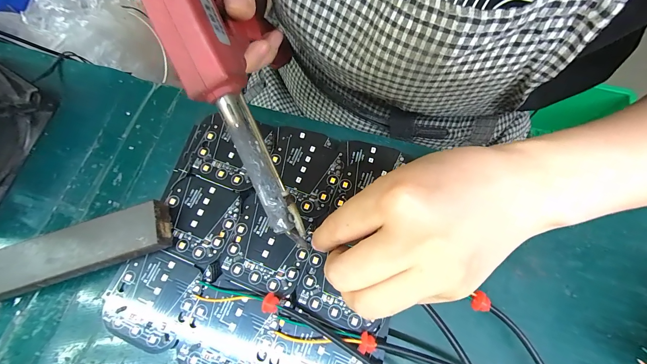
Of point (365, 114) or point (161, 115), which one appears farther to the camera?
point (365, 114)

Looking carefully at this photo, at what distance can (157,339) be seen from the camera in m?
0.17

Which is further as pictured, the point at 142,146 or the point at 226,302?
the point at 142,146

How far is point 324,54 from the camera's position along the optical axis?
0.20 metres

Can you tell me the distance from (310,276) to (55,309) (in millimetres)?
174

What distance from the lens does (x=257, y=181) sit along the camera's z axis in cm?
15.9

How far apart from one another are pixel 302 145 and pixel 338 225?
0.292 feet

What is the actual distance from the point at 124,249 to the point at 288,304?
0.10 metres

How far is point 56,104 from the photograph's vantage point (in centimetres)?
24.4

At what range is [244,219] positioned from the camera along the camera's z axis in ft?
0.64

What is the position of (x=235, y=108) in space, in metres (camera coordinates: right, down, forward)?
(-0.048, -0.040, 0.156)

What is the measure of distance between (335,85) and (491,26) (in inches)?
6.61

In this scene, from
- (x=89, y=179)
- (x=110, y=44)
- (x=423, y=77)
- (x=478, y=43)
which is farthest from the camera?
(x=110, y=44)

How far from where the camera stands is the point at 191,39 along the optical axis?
14.2 centimetres

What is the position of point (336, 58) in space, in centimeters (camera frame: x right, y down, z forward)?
(0.9, -8.4, 19.5)

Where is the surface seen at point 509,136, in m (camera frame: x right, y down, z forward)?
(0.211, -0.052, 0.327)

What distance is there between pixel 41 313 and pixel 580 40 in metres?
0.35

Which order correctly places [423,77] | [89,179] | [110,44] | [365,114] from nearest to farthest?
[423,77] → [89,179] → [365,114] → [110,44]

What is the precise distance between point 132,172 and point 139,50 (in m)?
0.37

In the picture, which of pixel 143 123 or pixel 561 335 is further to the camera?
pixel 143 123

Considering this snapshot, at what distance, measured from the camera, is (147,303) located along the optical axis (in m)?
0.18

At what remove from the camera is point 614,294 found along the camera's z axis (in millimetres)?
184

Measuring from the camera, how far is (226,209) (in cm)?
19.7
